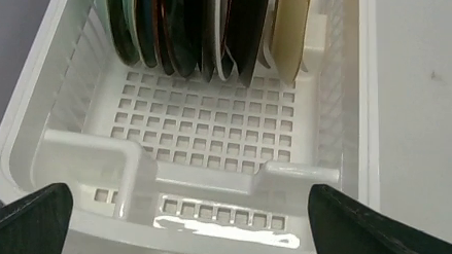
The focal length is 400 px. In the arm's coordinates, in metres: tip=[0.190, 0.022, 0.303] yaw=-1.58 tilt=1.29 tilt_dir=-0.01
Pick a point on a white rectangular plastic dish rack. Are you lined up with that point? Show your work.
White rectangular plastic dish rack: pixel (192, 168)
Where the gripper would land if it went straight down: (199, 252)
Offset right in the image ≈ -0.011 m
Offset up in the image ≈ 0.101 m
Image right, in the arm's axes = (cos(yaw), sin(yaw)) = (cos(-1.58), sin(-1.58)) = (-0.009, -1.000)
Image up, in the arm's axes = (-sin(yaw), cos(yaw)) = (1.000, -0.009)
Move = offset right × image right + offset up × image up = -0.011 × (-0.009, -1.000) + 0.101 × (1.000, -0.009) = (0.101, 0.010) m
Goal = tip + move = (0.190, 0.022) + (0.101, 0.010) = (0.291, 0.032) m
Length of the move = √(0.101² + 0.010²) = 0.101 m
Lined up (within 0.02 m)? 0.101 ≥ 0.02, so no
